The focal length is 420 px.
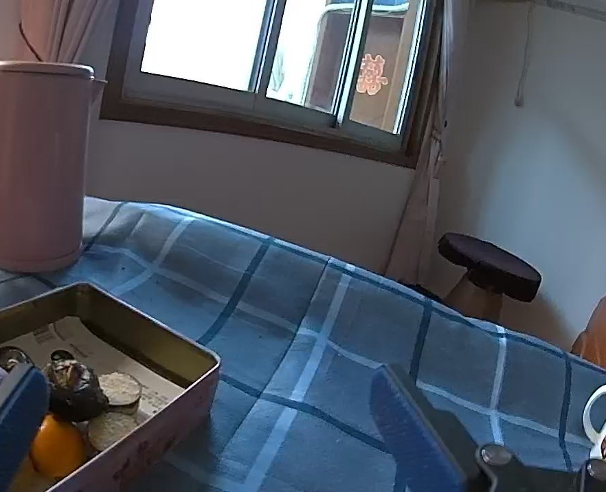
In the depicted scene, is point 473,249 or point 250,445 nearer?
point 250,445

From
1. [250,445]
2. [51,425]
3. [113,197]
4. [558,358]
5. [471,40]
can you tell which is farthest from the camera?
[471,40]

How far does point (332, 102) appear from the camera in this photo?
1945 millimetres

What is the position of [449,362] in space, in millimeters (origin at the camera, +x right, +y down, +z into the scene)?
(166, 124, 431)

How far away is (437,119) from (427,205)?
525 millimetres

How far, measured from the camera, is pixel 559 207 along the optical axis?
7.109ft

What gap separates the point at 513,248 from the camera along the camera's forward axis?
2.389 meters

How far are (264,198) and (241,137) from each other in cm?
29.5

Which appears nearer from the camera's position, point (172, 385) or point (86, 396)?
point (86, 396)

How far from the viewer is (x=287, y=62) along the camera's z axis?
1.652 meters

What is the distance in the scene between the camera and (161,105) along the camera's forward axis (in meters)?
1.212

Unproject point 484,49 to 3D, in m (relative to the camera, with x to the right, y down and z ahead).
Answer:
(1.248, -1.238, 2.345)

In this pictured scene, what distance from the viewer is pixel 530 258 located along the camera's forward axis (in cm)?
231.9

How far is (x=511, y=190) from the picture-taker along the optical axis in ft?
7.784

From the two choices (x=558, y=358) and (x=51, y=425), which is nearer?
(x=51, y=425)

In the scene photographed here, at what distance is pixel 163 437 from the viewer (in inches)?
9.02

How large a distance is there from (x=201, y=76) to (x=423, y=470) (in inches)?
59.41

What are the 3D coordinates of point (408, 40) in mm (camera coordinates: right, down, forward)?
(677, -1186, 2224)

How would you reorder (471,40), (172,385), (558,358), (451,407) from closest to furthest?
(172,385) → (451,407) → (558,358) → (471,40)

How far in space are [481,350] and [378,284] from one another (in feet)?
0.481

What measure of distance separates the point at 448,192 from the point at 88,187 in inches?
87.29

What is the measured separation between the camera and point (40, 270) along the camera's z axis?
0.392m

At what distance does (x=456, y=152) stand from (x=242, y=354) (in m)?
2.551
